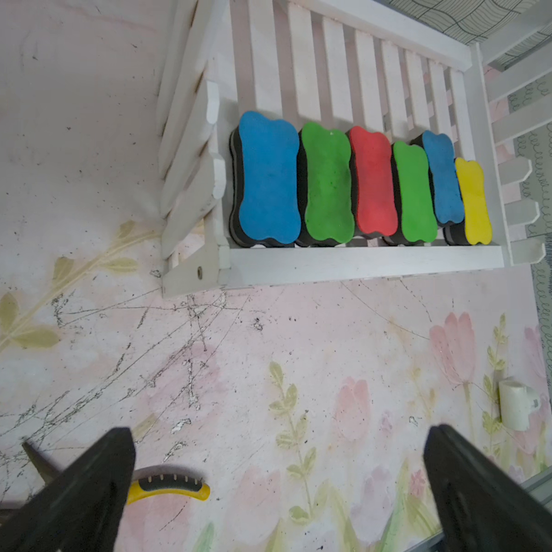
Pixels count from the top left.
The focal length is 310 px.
The approach-axis offset between the TCP and the blue-topped eraser @ 265,219 is 4in.
The gripper, to aim squarely at the blue-topped eraser @ 265,219, must move in the image up.
